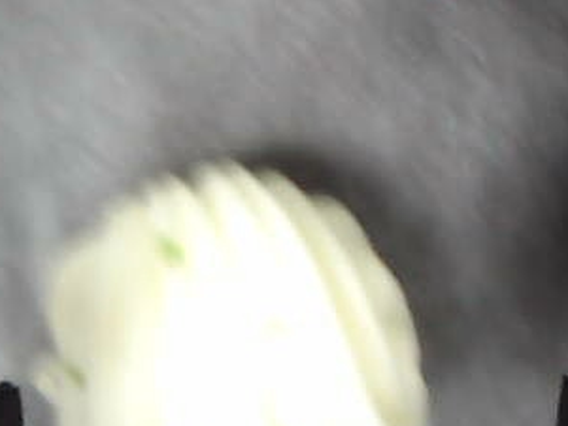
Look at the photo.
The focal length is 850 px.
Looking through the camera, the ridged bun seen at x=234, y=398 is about 11.2 cm away.
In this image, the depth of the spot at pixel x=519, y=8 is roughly 12.9 cm.
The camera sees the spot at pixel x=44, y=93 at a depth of 13.3 cm.
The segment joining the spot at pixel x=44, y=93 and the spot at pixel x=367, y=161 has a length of 5.1 cm.
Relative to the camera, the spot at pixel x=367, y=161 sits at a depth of 13.2 cm.
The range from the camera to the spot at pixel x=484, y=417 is 13.6 cm.
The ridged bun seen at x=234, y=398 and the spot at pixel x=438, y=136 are 5.1 cm apart.
